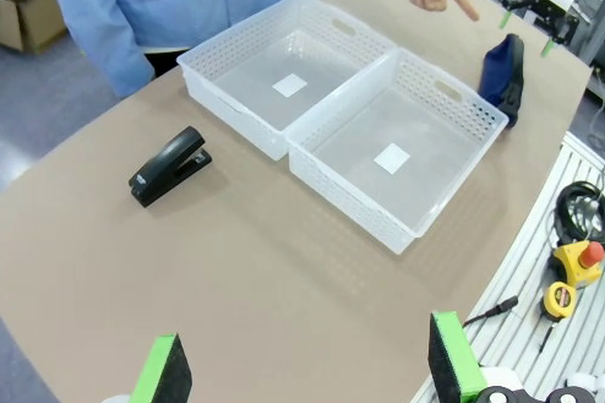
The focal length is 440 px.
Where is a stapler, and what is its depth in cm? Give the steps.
Pixel: (170, 165)
Edge pixels: (131, 191), (203, 141)
Apparent size = sqrt((203 - 131)**2 + (191 - 141)**2) = 88 px
Physical size ~ 11.6 cm
Distance from the camera = focal length * physical size / apparent size = 440 * 11.6 / 88 = 58.0 cm
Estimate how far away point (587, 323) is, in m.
0.661
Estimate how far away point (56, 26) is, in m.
2.039
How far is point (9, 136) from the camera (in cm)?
178.5
